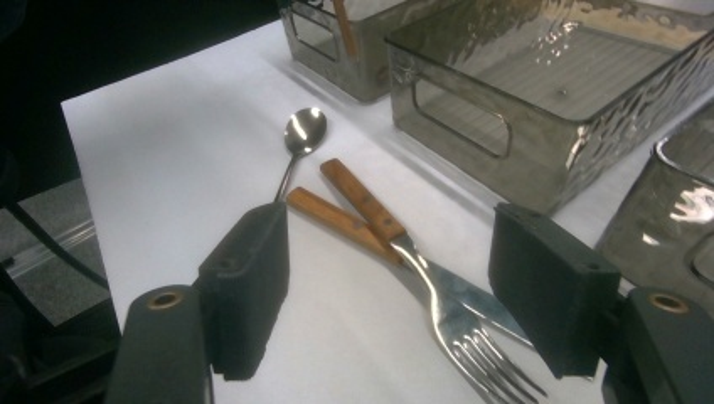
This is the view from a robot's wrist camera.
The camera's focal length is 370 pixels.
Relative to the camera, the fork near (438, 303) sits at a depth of 20 cm.
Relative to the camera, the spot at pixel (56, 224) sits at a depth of 127 cm.
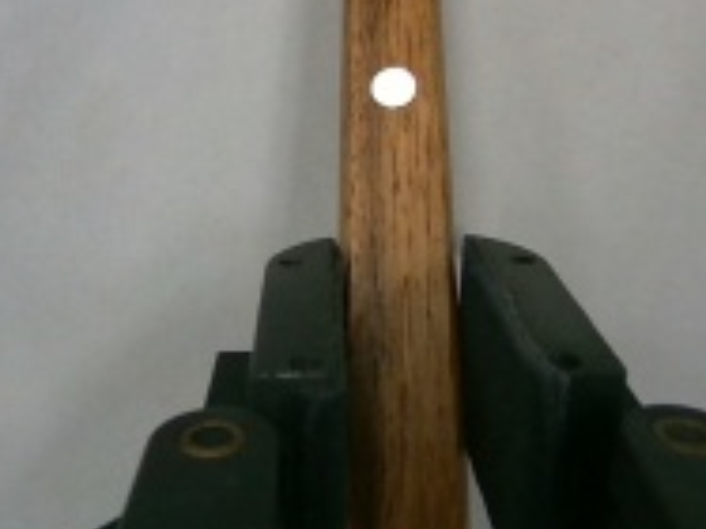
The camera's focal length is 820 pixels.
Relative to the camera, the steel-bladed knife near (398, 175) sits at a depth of 9 cm.
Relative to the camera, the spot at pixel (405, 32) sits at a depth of 10 cm.
